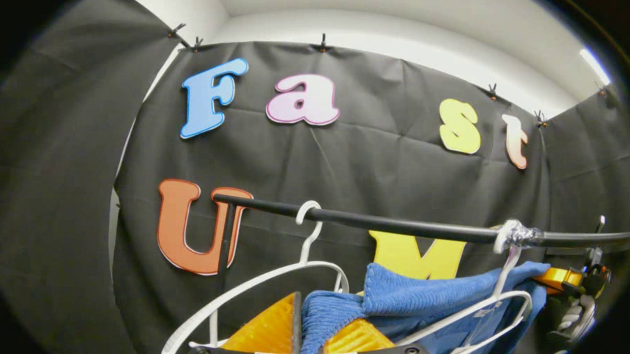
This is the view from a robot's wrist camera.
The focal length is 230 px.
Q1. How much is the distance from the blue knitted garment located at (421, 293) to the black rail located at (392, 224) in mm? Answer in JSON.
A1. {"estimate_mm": 103}

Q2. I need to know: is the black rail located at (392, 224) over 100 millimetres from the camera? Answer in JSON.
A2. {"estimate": true}

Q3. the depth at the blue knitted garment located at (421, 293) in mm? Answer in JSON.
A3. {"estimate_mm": 107}

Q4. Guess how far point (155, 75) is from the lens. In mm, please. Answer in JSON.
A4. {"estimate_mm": 579}

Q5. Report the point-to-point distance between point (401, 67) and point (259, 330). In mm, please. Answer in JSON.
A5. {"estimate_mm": 891}

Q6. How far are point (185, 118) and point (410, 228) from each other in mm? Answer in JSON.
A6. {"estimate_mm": 704}

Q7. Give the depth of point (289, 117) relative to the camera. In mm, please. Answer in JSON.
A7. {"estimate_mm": 625}

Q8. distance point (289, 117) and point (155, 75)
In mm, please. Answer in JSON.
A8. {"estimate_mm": 556}

